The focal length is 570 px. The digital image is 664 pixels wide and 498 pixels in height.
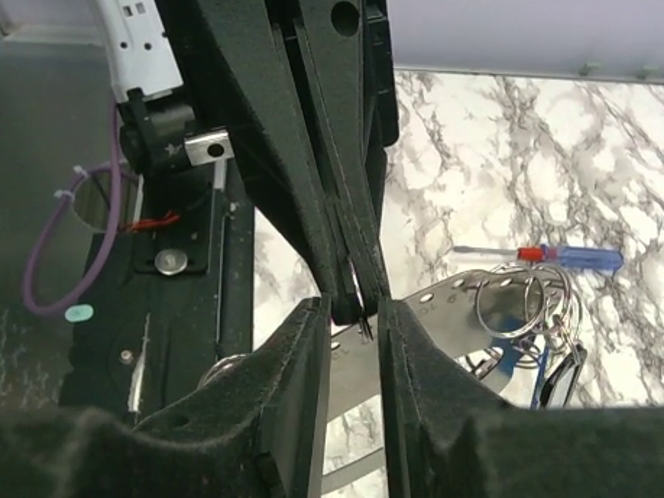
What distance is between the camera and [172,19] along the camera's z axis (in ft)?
0.555

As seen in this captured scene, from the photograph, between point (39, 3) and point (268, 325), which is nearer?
point (268, 325)

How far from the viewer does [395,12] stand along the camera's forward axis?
2.523 feet

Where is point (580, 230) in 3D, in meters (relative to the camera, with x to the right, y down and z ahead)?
(0.289, -0.021, 0.636)

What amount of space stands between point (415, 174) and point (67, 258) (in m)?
0.379

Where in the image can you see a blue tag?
(499, 361)

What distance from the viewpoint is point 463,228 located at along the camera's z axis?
625mm

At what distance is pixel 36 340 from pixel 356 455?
294mm

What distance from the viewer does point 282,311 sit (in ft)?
1.802

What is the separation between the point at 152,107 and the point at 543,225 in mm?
432

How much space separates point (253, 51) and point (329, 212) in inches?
1.80

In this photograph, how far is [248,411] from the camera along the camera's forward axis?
0.255 ft

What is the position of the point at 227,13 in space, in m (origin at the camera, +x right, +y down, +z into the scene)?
(-0.026, -0.060, 0.145)

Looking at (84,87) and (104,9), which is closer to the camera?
(104,9)

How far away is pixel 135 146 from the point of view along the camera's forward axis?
0.498 metres

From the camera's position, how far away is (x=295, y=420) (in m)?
0.102

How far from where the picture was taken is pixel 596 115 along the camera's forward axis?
0.760 metres

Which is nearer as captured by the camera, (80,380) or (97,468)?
(97,468)
